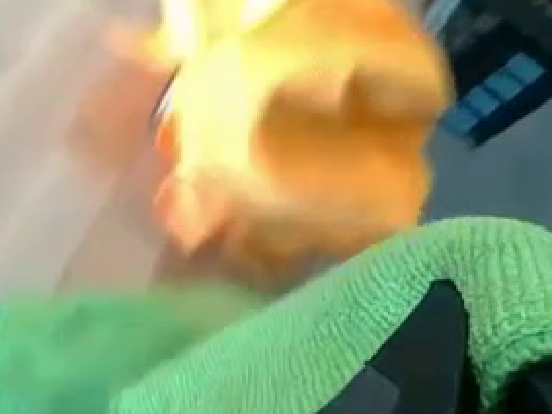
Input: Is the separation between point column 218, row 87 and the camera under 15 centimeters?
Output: no
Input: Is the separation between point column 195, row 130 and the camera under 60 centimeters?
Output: yes
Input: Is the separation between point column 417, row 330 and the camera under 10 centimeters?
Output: yes
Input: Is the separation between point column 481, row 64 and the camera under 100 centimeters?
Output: yes
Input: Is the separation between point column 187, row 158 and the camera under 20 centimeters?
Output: no
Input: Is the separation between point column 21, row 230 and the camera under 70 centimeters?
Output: yes
